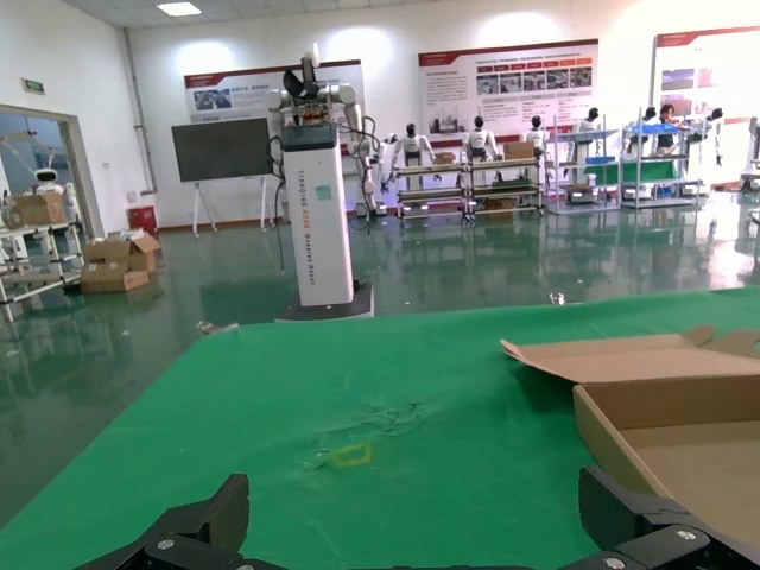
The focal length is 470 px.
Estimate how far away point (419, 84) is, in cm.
655.9
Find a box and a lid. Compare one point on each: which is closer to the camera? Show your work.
Box: pixel (43, 208), depth ≈ 454.7 cm
Lid: pixel (690, 355), depth ≈ 64.1 cm
Compare the depths: 64.1 < 454.7
Closer: lid
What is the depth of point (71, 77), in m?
5.768
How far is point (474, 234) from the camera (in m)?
5.076
